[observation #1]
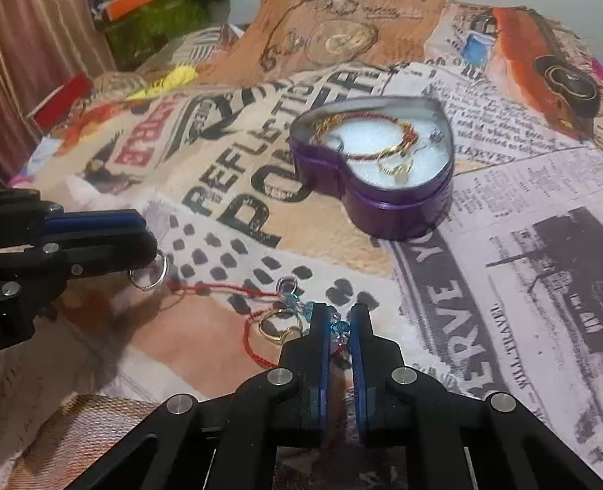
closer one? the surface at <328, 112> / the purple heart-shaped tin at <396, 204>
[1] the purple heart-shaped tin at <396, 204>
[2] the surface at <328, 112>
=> [1]
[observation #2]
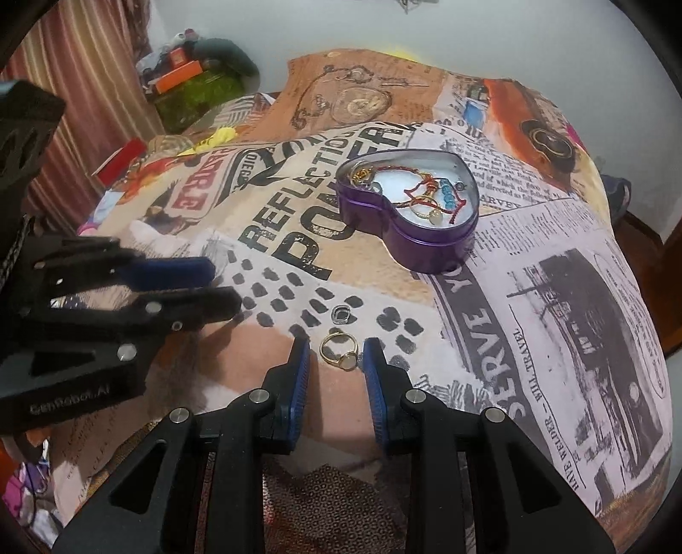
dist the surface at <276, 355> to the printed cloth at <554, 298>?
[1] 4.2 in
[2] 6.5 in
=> [2]
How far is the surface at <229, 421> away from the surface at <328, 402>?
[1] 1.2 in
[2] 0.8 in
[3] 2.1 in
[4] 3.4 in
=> [3]
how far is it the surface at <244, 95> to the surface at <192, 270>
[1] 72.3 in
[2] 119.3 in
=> [1]
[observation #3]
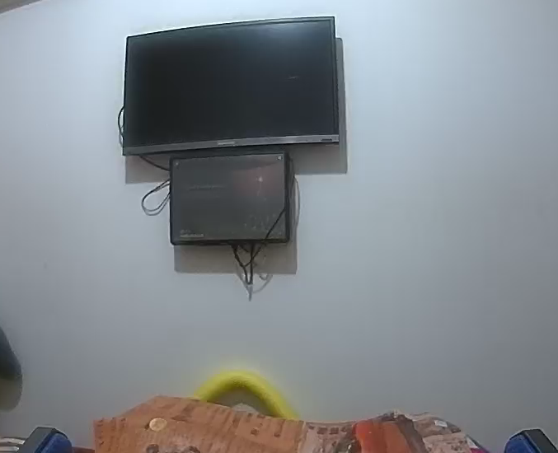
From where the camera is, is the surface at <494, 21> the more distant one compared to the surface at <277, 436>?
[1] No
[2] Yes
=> [2]
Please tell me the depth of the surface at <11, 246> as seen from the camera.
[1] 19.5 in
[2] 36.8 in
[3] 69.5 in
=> [3]
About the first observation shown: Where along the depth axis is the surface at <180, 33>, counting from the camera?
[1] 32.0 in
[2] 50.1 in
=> [2]
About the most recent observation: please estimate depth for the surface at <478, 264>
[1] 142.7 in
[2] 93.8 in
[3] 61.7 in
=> [3]
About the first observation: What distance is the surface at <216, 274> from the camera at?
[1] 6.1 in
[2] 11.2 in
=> [1]
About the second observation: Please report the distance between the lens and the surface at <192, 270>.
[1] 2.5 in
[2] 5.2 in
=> [2]
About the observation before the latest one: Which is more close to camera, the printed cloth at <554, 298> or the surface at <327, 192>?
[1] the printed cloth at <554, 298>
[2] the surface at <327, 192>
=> [1]
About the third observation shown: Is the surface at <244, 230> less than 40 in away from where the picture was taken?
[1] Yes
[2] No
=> [2]
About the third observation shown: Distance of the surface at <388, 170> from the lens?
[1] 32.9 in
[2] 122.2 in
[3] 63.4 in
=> [3]
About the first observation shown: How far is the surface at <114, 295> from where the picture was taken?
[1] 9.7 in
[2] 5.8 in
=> [2]
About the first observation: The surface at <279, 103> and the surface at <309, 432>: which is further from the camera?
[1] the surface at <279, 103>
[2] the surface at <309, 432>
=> [1]
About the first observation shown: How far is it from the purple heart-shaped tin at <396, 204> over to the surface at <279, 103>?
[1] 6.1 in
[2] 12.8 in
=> [1]
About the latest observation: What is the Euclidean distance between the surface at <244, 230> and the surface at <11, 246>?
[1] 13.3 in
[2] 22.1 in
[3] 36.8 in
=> [3]
